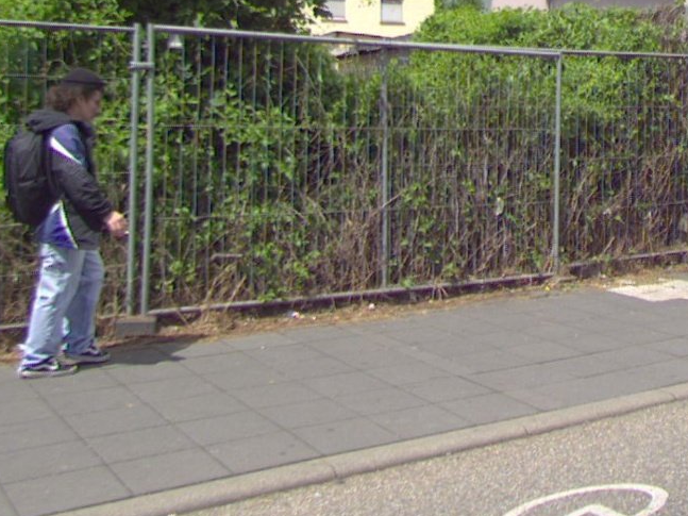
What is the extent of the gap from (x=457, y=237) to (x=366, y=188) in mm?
866

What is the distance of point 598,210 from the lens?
9131mm

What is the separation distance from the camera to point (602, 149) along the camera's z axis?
30.4 feet

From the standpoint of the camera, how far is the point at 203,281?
303 inches

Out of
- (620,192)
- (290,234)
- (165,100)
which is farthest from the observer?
(620,192)

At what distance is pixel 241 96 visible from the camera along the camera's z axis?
8402 mm

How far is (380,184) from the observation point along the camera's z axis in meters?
8.07

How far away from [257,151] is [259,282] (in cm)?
90

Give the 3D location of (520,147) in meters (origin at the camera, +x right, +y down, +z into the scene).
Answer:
(1.49, -0.89, 8.81)

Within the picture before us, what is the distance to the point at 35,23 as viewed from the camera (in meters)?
6.82

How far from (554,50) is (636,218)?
6.40ft

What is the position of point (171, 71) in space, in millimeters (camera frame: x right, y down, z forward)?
(-1212, -1290, 7820)

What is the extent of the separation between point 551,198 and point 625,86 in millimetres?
1435

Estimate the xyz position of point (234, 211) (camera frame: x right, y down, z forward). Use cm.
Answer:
(-73, -32, 757)

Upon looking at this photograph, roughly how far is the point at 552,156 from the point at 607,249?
1.13 metres

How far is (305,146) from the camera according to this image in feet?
27.0

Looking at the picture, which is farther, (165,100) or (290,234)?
(290,234)

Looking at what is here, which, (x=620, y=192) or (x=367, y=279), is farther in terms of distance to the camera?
(x=620, y=192)

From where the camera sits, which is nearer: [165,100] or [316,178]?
[165,100]

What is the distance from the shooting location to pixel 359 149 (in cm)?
814

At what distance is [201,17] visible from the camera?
773 centimetres

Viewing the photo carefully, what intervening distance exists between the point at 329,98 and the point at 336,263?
1338mm

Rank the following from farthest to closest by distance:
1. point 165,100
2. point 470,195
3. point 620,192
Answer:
point 620,192
point 470,195
point 165,100
